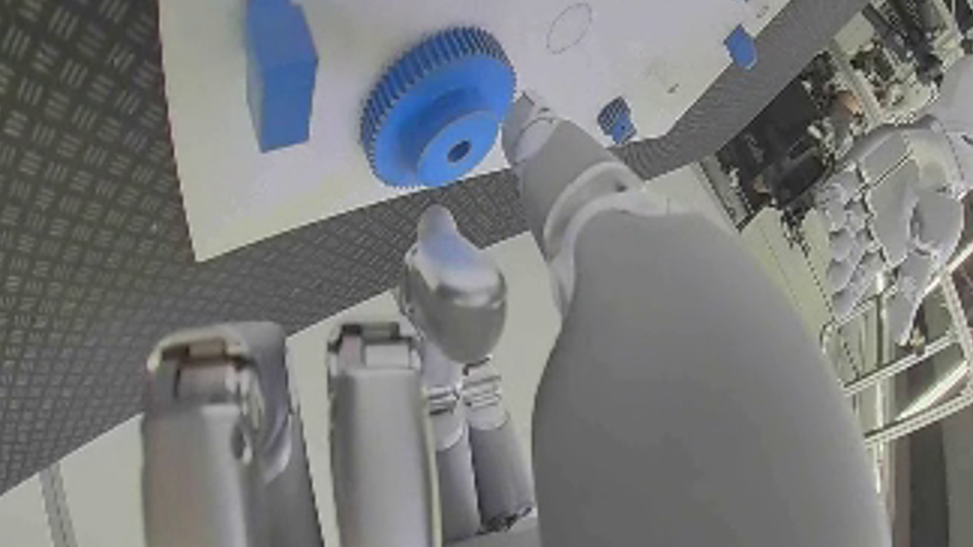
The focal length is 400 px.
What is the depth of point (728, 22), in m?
0.26
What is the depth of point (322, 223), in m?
0.17
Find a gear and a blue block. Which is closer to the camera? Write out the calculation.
Gear: at (439, 109), depth ≈ 13.0 cm
Blue block: at (280, 64), depth ≈ 6.7 cm
Depths: 6.7 < 13.0
Closer: blue block
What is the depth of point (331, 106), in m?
0.12
